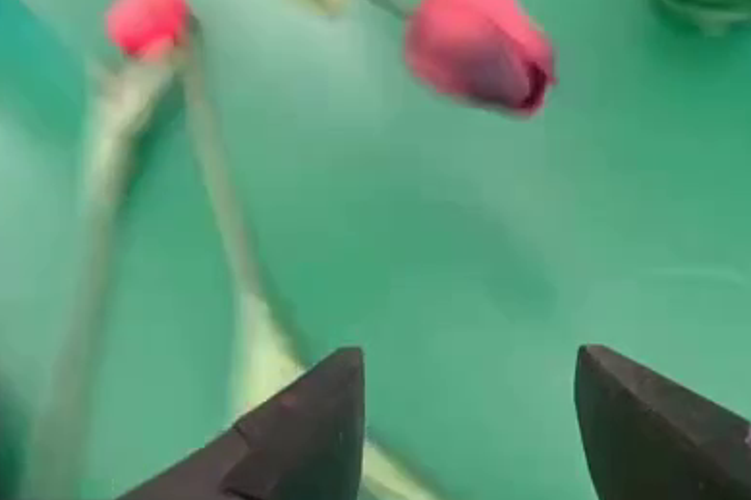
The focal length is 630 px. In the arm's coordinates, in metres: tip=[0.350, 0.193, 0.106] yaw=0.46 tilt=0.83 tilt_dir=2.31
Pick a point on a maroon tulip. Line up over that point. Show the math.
Maroon tulip: at (479, 55)
Going straight down, the gripper lands at: (546, 458)
Gap right in the image ≈ 0.000 m
Gap up in the image ≈ 0.090 m
Image right, in the arm's axes = (cos(yaw), sin(yaw)) = (cos(0.46), sin(0.46)) = (0.896, 0.444)
Image up, in the arm's axes = (-sin(yaw), cos(yaw)) = (-0.444, 0.896)
Move = gap right × image right + gap up × image up = 0.000 × (0.896, 0.444) + 0.090 × (-0.444, 0.896) = (-0.040, 0.081) m
Target = tip + move = (0.350, 0.193) + (-0.040, 0.081) = (0.310, 0.274) m
Length of the move = √((-0.040)² + 0.081²) = 0.090 m
Lined up before the move (within 0.02 m)? 0.090 ≥ 0.02, so no
